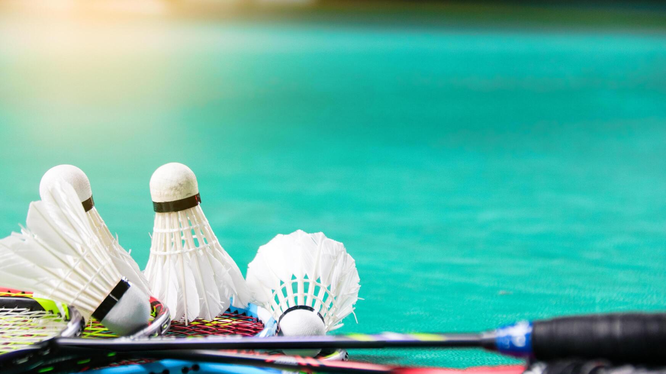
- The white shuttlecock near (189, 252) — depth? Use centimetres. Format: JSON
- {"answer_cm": 59.2}
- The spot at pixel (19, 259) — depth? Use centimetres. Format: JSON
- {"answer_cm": 52.0}
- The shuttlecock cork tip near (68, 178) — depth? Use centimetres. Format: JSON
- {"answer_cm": 56.9}
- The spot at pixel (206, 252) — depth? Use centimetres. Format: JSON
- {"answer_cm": 60.2}
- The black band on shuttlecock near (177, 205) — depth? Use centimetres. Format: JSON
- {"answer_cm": 57.8}
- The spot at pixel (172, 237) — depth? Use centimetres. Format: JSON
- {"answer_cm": 59.8}
